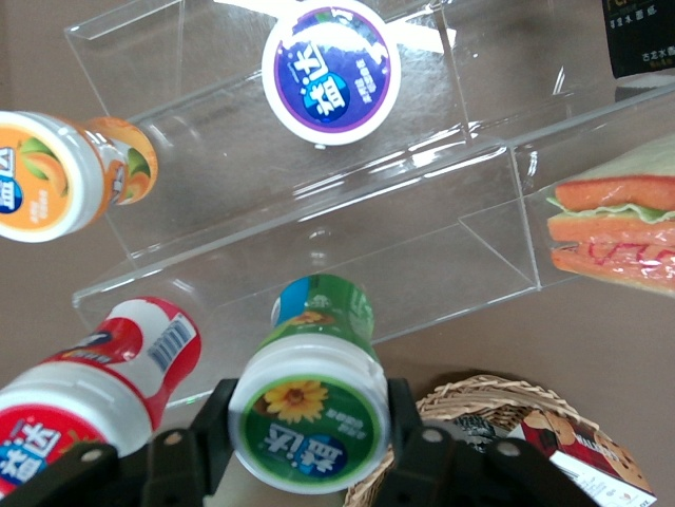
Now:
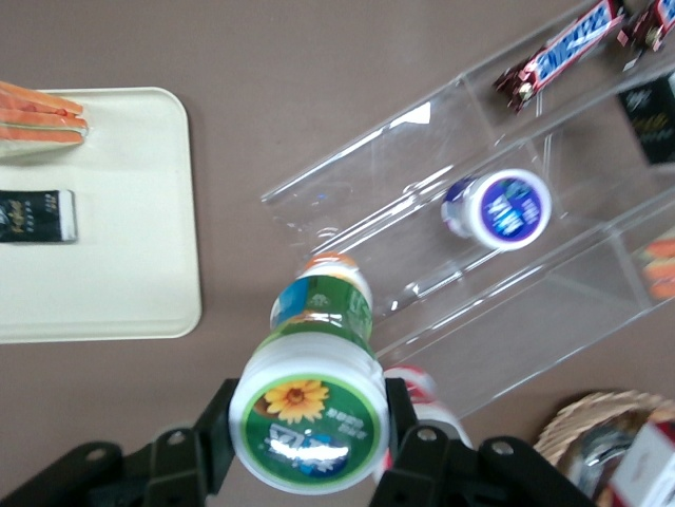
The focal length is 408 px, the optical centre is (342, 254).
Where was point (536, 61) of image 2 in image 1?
out of view
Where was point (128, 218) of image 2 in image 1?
out of view
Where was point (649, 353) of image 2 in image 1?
[559, 340]
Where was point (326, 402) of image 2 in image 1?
moved
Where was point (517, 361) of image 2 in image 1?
[394, 321]
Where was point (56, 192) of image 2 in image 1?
out of view
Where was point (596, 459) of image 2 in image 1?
hidden
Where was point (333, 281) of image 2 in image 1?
moved
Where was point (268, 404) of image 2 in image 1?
moved
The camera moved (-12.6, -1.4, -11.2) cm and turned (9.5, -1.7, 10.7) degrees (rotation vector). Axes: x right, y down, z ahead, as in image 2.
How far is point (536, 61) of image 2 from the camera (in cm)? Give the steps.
Same point in image 1: out of view, so can't triangulate
Depth by eye ≈ 38.5 cm
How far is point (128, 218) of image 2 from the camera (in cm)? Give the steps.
Same point in image 1: out of view, so can't triangulate
Depth by eye ≈ 44.1 cm
